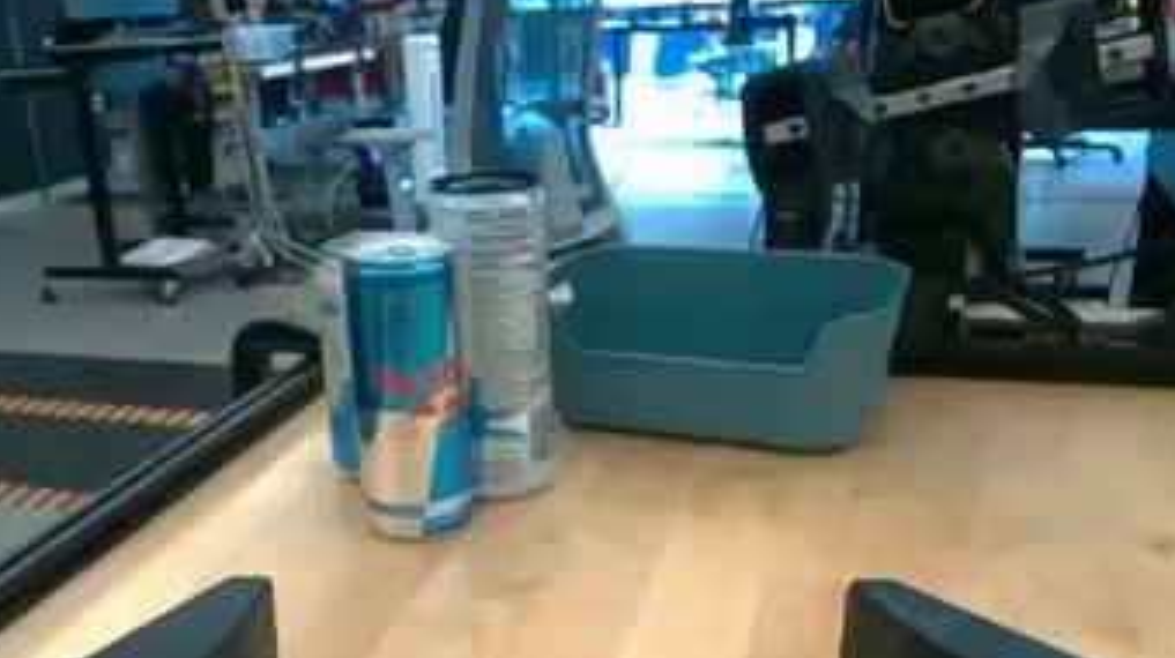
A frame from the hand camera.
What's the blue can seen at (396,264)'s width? I'd estimate 0.055 m.
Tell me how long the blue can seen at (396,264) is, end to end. It measures roughly 0.149 m.
